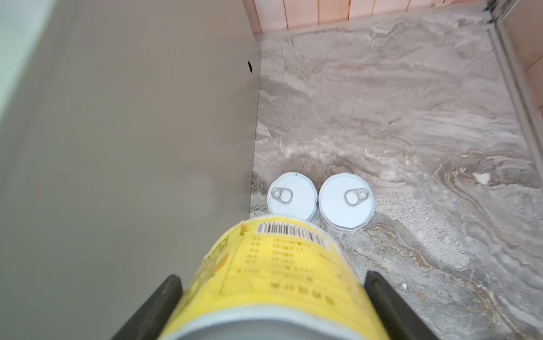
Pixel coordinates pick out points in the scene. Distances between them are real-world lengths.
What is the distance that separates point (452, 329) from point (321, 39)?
0.502 metres

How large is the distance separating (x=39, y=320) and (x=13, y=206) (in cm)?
5.0

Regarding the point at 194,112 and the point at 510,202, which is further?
the point at 510,202

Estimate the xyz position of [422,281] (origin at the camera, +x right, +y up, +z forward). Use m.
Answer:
(0.212, -0.145, 0.347)

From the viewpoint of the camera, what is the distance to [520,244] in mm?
336

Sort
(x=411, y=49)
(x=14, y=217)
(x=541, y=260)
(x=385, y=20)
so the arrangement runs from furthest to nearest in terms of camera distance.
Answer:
1. (x=385, y=20)
2. (x=411, y=49)
3. (x=541, y=260)
4. (x=14, y=217)

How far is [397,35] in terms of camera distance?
0.459 meters

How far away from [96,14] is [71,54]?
0.101ft

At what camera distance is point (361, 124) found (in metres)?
0.425

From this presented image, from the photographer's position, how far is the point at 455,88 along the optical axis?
408mm

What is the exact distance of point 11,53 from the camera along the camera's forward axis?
10.2cm

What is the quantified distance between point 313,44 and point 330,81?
0.315ft

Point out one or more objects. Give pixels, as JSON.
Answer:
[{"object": "yellow can", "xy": [275, 311]}]

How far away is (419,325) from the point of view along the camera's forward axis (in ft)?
0.234

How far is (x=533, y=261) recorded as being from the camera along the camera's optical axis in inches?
12.94

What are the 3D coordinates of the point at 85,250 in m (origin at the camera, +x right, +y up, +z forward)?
(-0.100, -0.040, 0.127)

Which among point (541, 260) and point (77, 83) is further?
point (541, 260)

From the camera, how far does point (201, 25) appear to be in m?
0.249
